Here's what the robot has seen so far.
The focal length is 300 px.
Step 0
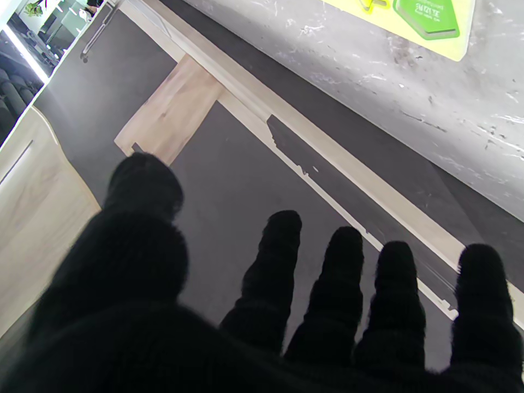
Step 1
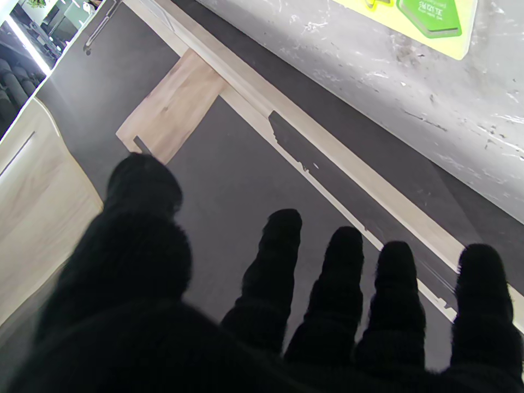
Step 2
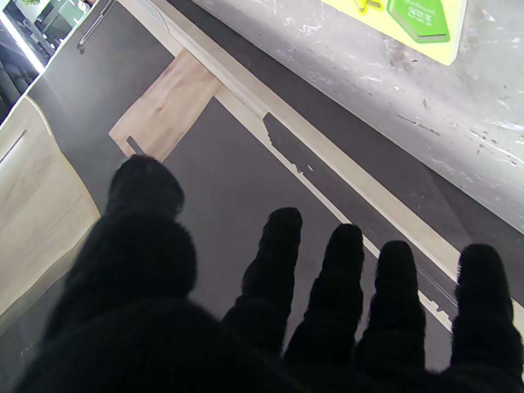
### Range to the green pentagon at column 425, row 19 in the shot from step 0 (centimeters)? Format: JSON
{"answer_cm": 17.6}

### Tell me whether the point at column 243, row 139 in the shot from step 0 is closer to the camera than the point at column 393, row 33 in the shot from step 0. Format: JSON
{"answer": false}

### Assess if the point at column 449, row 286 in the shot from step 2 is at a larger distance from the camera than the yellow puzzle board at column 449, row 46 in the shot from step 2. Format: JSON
{"answer": true}

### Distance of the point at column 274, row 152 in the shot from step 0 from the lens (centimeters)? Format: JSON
{"answer_cm": 55.3}

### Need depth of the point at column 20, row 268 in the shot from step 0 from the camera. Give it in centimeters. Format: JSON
{"answer_cm": 73.9}

